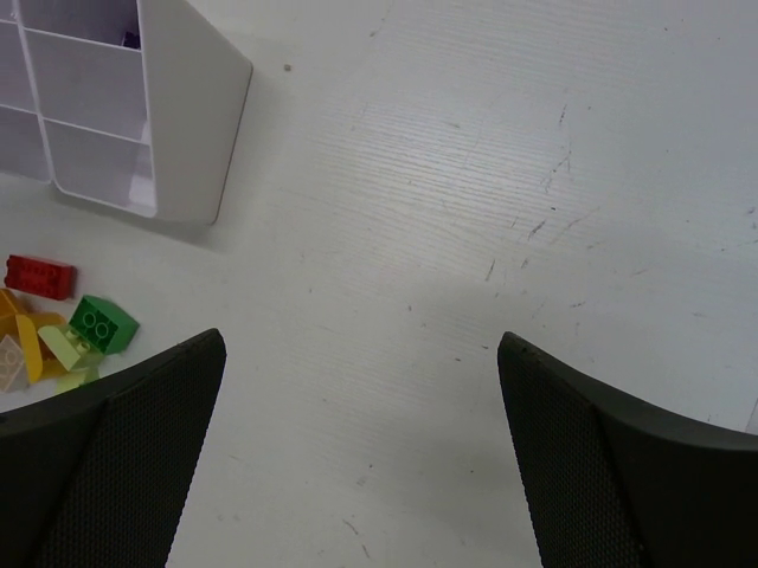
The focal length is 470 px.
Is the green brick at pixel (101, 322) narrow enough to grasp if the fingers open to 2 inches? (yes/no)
Yes.

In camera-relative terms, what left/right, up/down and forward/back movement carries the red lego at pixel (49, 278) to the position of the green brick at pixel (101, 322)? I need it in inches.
2.1 to the right, 1.5 down, 0.5 back

